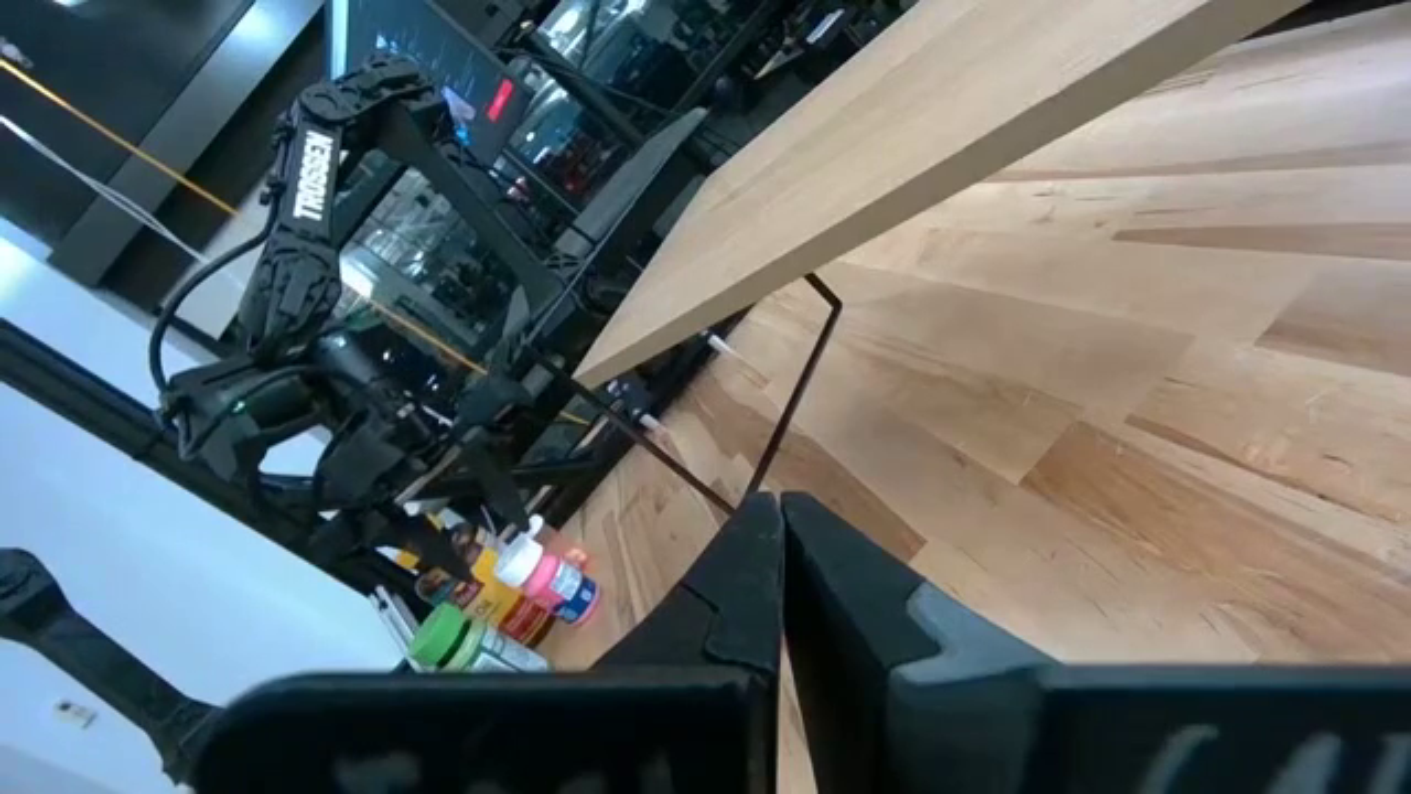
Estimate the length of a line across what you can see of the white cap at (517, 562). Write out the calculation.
Real size: about 4.0 cm
Opposite edges: (505, 584), (532, 538)
Apparent size = sqrt((532 - 505)^2 + (584 - 538)^2) = 53 px
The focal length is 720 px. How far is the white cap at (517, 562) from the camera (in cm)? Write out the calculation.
Depth = focal length * real size / apparent size = 720 * 4.0 / 53 = 54.3 cm
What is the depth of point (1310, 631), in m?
0.195
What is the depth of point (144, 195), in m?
2.667
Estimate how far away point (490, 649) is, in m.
0.522
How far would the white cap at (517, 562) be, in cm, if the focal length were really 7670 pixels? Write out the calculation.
Depth = focal length * real size / apparent size = 7670 * 4.0 / 53 = 578.9 cm
